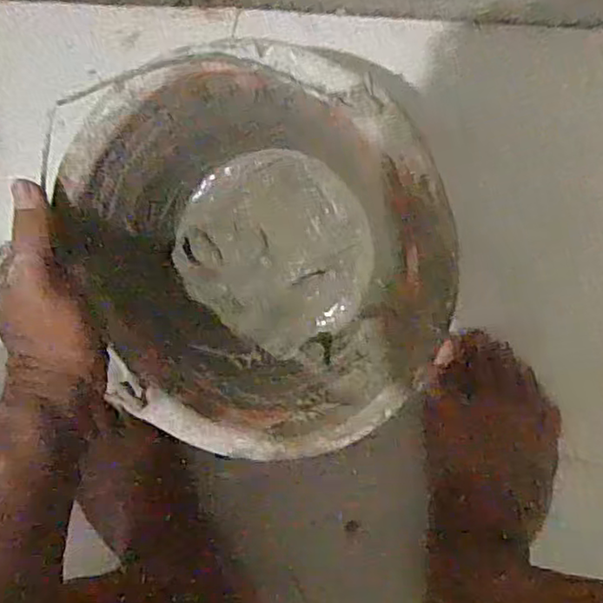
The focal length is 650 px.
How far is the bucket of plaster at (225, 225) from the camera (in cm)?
45.8
